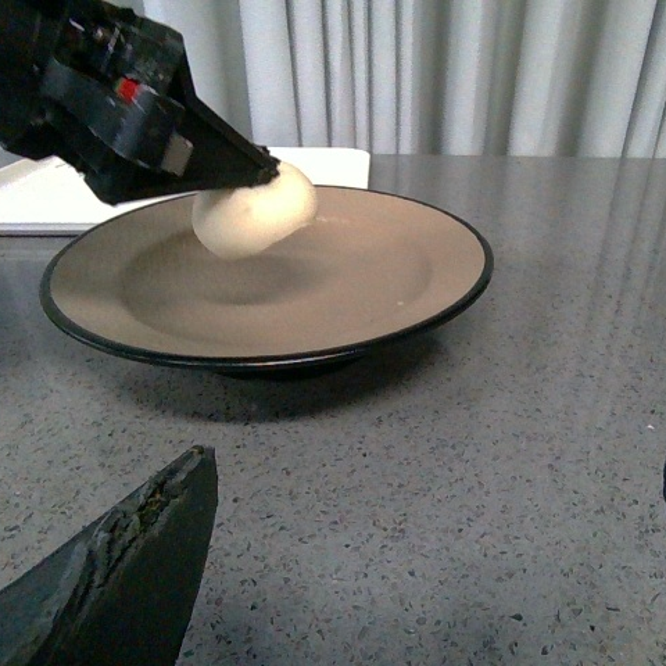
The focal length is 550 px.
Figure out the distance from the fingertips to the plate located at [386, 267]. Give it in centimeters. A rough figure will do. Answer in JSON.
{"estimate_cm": 23}
